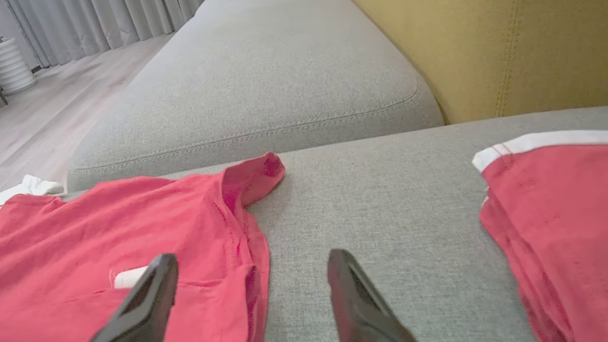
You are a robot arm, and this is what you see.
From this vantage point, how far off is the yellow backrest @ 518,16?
0.41 m, roughly.
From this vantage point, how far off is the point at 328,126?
About 0.49 m.
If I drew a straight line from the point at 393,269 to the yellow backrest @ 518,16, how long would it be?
That's roughly 0.33 m.
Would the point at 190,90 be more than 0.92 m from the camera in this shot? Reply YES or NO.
NO.
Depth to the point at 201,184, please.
About 0.28 m.
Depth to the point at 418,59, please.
I'd say 0.65 m.
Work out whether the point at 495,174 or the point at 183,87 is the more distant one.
The point at 183,87 is deeper.
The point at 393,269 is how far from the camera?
0.20 m.
